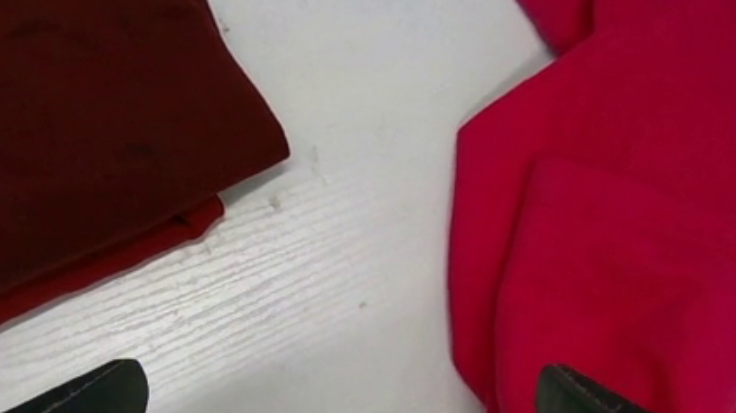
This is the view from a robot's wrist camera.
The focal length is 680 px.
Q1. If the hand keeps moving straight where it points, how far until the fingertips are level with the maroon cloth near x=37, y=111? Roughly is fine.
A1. 13 centimeters

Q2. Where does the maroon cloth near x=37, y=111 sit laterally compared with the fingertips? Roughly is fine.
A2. Left by 12 centimeters

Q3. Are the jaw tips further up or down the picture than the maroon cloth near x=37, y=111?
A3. Down

